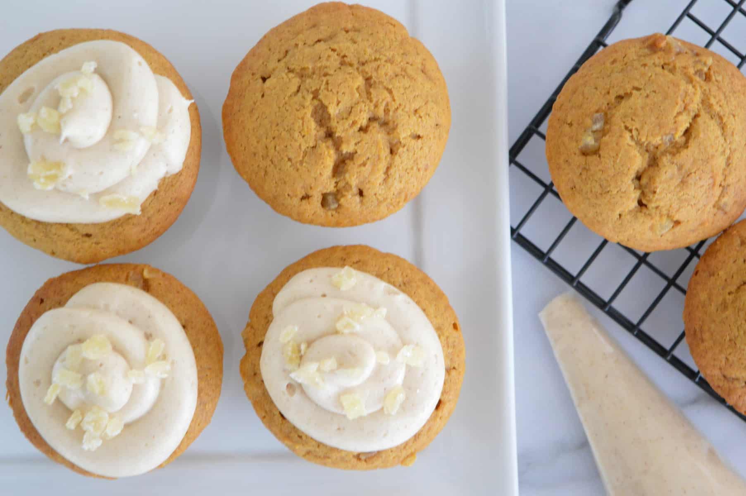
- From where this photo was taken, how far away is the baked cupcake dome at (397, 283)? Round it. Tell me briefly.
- Roughly 0.26 m.
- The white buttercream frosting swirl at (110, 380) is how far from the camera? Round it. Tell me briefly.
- I'd estimate 0.23 m.
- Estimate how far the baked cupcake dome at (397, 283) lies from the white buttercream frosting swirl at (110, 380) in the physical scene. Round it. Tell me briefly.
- The distance is about 0.09 m.
